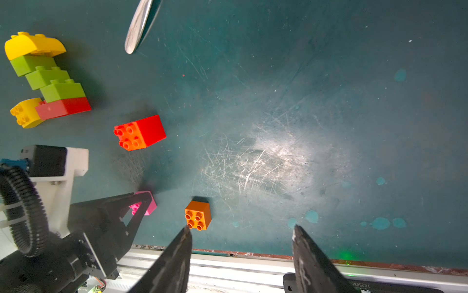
Input: Is the orange brick at (198, 215)'s width under 7.1 cm? Reply YES or NO.
Output: YES.
Input: Ranking the red brick at (140, 131) and the orange brick at (198, 215) by distance from the camera, which comes out farther?
Output: The orange brick.
Input: Estimate the true distance between the red brick at (140, 131) and the orange brick at (198, 215). (Unit: centimetres)
Output: 13.3 cm.
